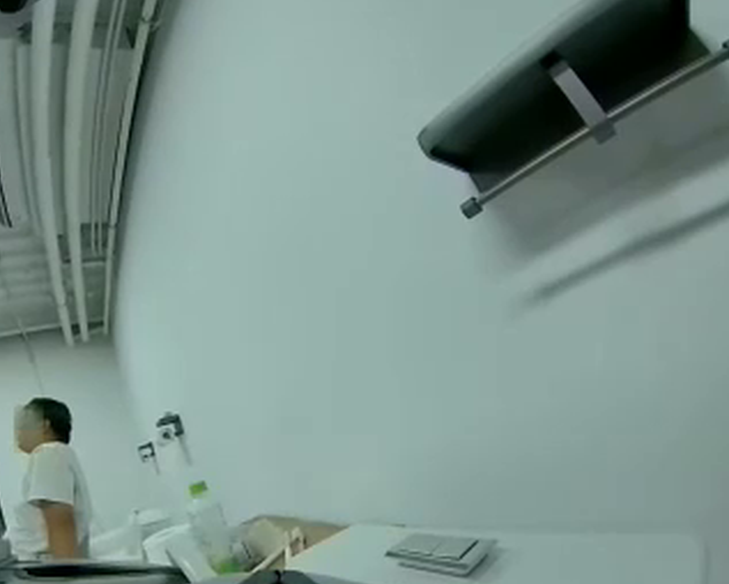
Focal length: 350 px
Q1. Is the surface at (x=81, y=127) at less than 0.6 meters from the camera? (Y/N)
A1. N

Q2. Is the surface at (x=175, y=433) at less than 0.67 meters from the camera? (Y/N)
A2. N

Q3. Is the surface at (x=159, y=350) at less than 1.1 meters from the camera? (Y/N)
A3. N

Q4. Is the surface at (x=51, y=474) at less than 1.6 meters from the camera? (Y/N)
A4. Y

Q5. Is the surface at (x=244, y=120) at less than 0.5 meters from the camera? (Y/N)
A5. N

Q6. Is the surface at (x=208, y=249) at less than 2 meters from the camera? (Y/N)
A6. Y

